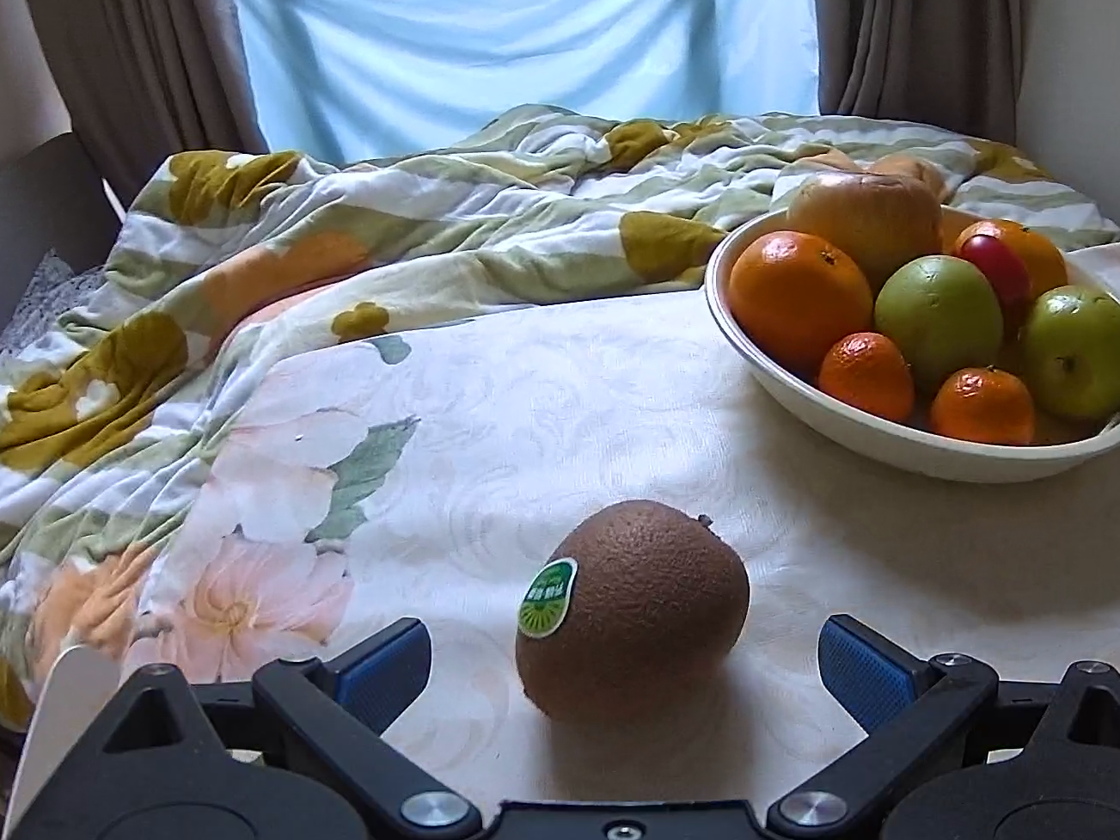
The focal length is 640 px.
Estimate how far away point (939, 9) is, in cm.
96.0
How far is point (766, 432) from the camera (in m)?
0.229
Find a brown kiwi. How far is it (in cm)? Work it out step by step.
Location: (659, 593)
Opposite edges: (590, 721), (681, 512)
Span in the image = sqrt((681 - 590)^2 + (721 - 512)^2) = 228 px
Physical span ≈ 5.6 cm
Depth = focal length * physical span / span in the image = 640 * 5.6 / 228 = 15.7 cm
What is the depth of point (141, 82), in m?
0.851
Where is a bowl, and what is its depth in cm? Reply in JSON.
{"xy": [903, 446], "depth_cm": 17.9}
